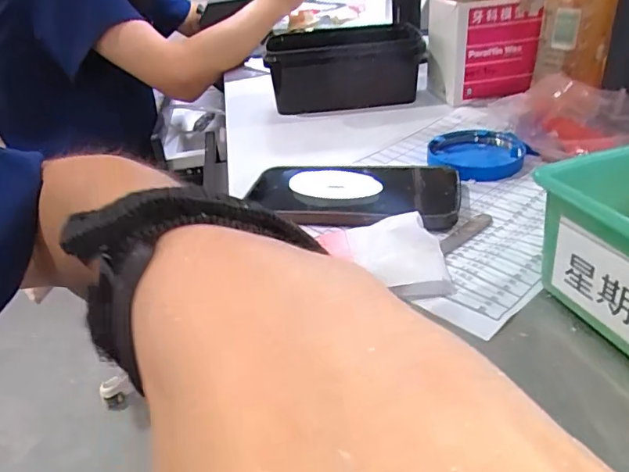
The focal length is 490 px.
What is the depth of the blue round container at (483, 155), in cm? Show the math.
Endpoints: (427, 153), (526, 153)
Physical size ≈ 8.6 cm
Size in the image = 526 − 427 = 99 px
Depth = focal length × physical size / size in the image = 490 × 8.6 / 99 = 42.6 cm
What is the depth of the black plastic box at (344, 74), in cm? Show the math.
Endpoints: (263, 61), (425, 47)
Physical size ≈ 20.5 cm
Size in the image = √((425 − 263)² + (61 − 47)²) = 163 px
Depth = focal length × physical size / size in the image = 490 × 20.5 / 163 = 61.6 cm
